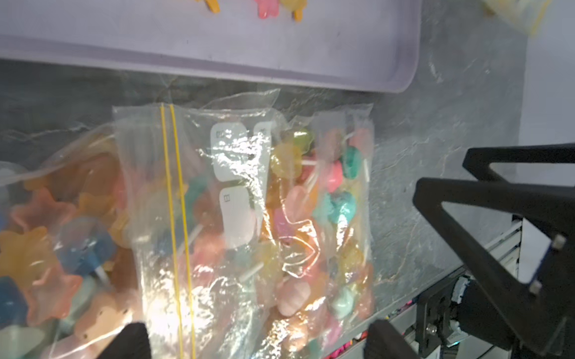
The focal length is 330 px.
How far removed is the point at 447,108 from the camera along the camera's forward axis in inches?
15.32

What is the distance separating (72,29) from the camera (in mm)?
121

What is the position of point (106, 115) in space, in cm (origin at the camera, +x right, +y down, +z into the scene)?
(-8.0, -2.7, 13.8)

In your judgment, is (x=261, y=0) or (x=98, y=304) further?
(x=261, y=0)

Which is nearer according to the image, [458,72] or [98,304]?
[98,304]

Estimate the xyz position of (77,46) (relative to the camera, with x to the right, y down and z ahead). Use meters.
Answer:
(-0.086, -0.051, 0.123)

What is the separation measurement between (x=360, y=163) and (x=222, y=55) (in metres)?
0.138

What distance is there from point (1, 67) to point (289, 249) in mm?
156

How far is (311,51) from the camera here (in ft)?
0.726

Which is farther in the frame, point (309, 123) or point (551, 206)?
point (309, 123)

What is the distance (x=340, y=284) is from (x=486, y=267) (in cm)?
10.2

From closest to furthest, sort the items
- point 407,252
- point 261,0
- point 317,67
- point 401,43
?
point 261,0
point 317,67
point 401,43
point 407,252

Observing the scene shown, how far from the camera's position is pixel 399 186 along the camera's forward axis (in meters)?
0.332

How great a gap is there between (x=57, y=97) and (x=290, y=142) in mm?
115

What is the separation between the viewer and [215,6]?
0.162m

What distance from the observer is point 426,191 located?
0.179 m

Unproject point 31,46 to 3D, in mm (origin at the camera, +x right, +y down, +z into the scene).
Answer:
(-96, -47, 112)

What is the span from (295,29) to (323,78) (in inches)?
1.52

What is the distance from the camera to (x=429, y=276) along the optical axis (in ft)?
1.331

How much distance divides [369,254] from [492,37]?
0.359 m

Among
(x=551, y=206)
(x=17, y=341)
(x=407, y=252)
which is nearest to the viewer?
(x=17, y=341)

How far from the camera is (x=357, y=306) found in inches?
10.83

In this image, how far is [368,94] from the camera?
27.7cm
